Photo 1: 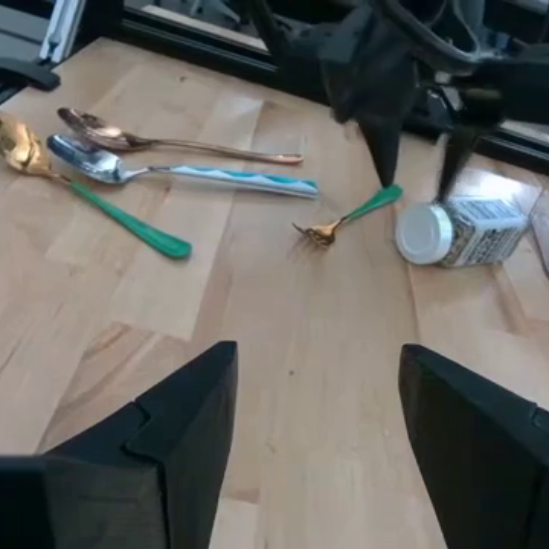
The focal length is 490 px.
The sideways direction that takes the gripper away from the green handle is right.
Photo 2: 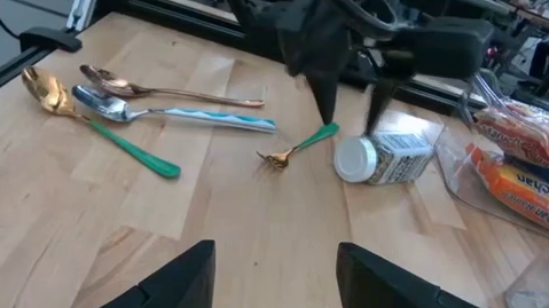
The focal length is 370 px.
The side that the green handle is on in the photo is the left.
